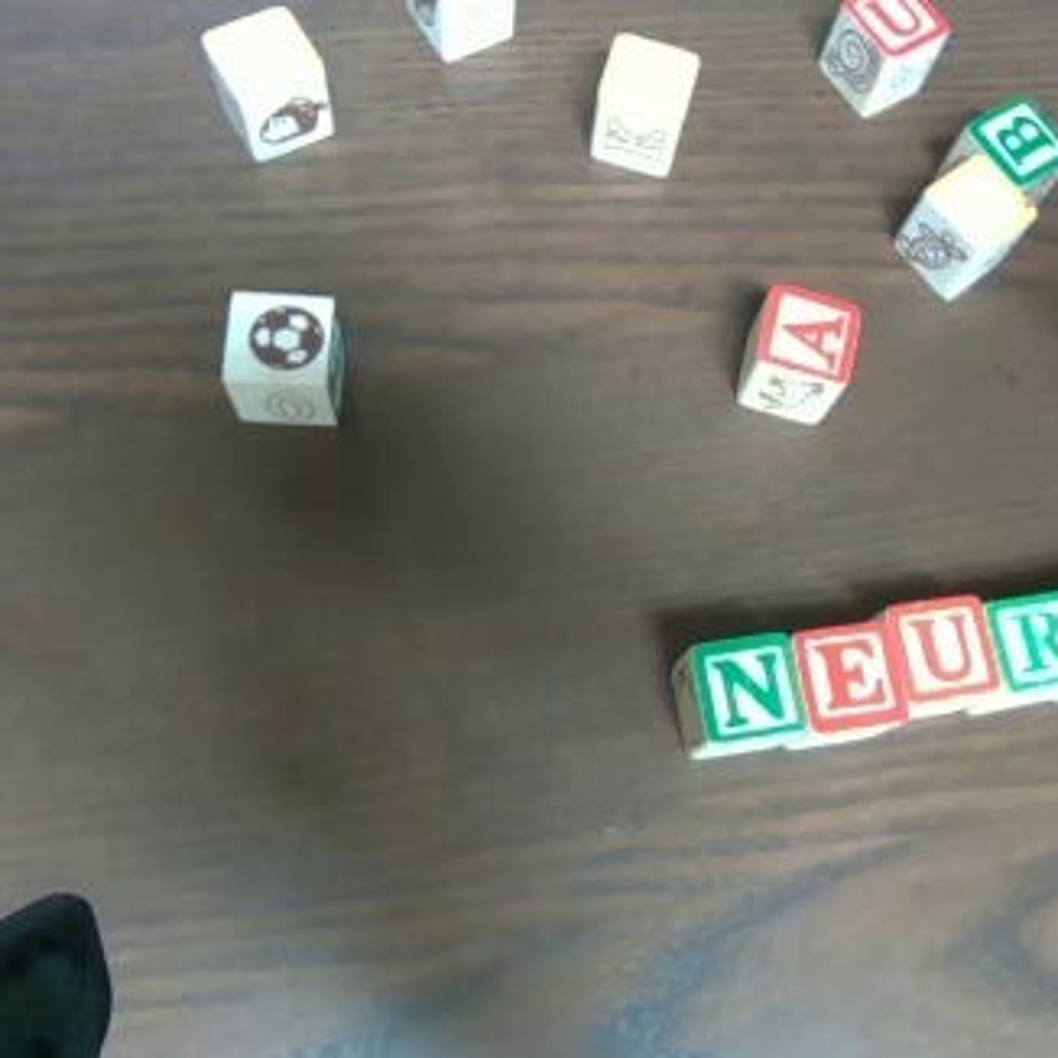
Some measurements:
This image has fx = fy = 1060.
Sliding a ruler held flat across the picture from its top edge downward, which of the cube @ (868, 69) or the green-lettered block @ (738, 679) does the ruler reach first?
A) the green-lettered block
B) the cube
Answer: B)
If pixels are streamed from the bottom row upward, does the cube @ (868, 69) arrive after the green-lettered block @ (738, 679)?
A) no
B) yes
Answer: B)
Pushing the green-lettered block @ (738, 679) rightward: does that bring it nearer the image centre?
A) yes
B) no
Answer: B)
